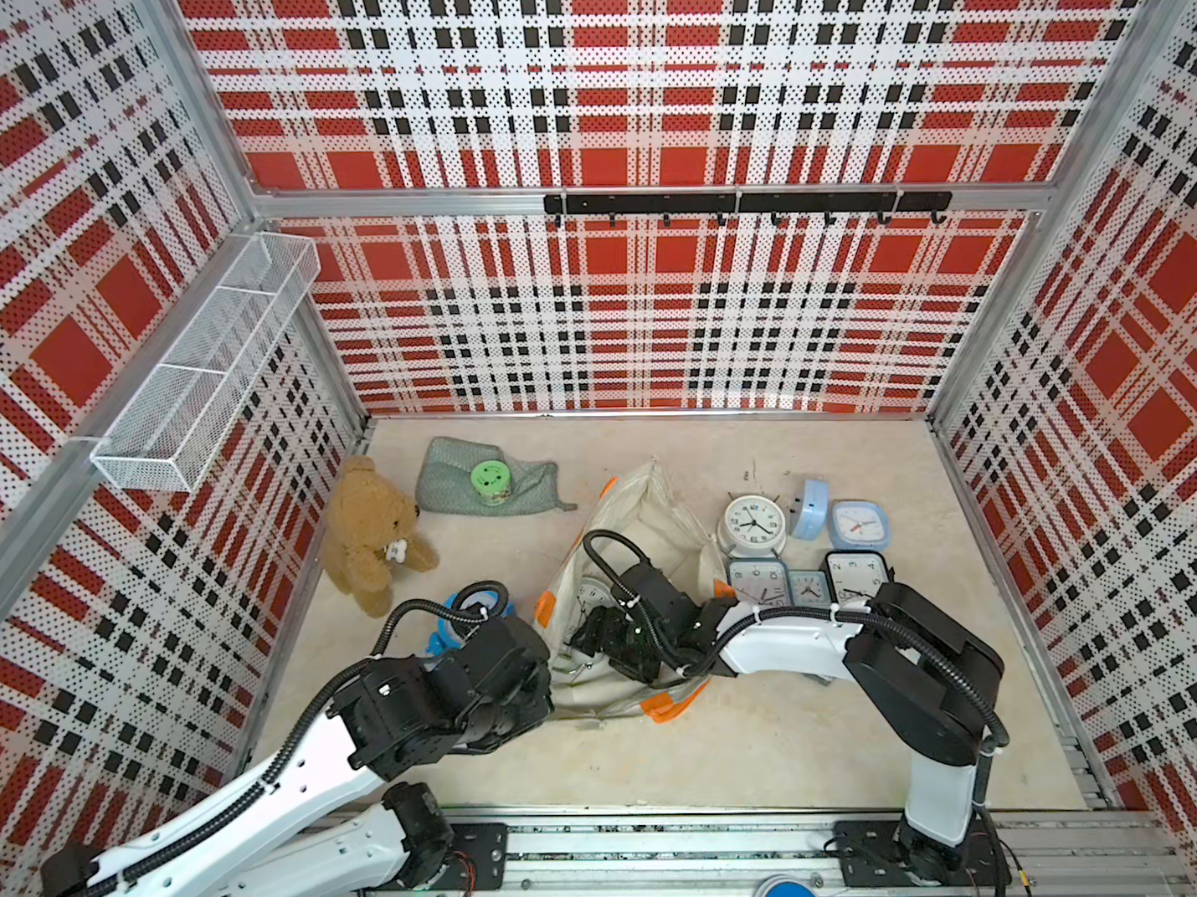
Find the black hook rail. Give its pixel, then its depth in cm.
(886, 203), 90.6 cm
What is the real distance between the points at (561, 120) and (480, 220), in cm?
19.8
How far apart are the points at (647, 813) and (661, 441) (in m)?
0.664
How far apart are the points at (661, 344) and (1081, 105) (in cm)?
69.0
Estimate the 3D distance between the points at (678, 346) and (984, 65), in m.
0.591
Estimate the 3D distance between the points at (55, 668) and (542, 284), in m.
0.805
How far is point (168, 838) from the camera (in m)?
0.423
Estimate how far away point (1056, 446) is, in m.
0.941
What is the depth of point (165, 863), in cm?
41.3
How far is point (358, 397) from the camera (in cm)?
123.0
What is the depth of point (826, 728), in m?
0.853
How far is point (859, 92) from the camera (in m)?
0.817
